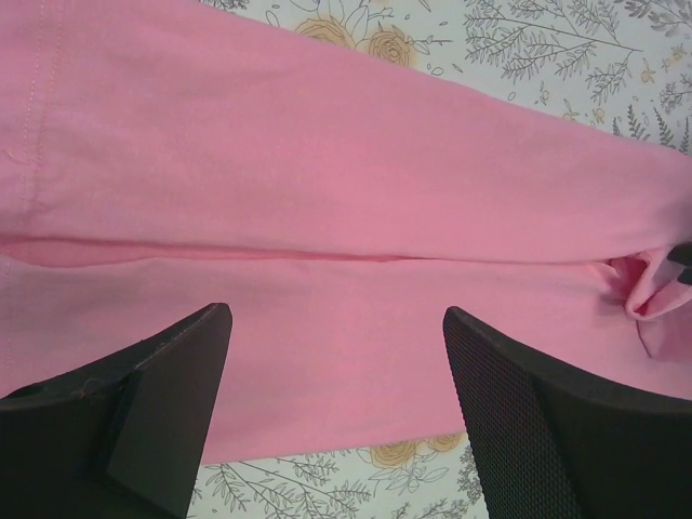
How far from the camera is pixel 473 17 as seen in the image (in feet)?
0.84

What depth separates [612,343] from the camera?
0.34 metres

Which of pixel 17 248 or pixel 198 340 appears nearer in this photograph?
pixel 198 340

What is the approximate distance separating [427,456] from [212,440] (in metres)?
0.15

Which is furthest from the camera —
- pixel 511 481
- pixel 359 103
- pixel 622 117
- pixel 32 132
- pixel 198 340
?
pixel 622 117

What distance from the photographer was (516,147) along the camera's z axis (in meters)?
0.28

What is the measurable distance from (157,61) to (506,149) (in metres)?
0.21

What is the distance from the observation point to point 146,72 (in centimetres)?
19.6

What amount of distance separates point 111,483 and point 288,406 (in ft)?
0.58

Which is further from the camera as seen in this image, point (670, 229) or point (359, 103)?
point (670, 229)

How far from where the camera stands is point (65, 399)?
0.215 ft

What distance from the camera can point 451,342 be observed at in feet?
0.45

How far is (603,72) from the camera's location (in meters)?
0.30

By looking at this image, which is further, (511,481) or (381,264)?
(381,264)

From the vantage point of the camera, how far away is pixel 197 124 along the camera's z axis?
207mm

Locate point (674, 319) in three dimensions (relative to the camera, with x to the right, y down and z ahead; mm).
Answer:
(291, 48, 362)

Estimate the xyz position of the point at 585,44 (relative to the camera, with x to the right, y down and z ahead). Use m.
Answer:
(0.175, -0.154, 0.295)

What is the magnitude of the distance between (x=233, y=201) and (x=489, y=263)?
0.17 meters

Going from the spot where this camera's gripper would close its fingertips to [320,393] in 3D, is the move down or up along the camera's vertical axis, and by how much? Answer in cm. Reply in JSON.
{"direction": "down", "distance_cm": 5.9}

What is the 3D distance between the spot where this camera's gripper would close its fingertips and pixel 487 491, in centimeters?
7.1

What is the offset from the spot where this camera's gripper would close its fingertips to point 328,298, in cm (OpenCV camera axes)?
(-0.4, 0.3, 9.7)

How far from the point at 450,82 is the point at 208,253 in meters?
0.18

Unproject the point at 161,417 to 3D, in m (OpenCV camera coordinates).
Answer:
(-0.039, 0.034, 0.094)

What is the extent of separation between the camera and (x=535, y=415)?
0.08 metres

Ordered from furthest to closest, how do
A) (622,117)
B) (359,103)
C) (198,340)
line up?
(622,117)
(359,103)
(198,340)

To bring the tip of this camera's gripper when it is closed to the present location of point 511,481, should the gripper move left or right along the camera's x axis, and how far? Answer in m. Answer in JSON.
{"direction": "right", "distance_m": 0.039}

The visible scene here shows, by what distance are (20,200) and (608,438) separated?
223mm
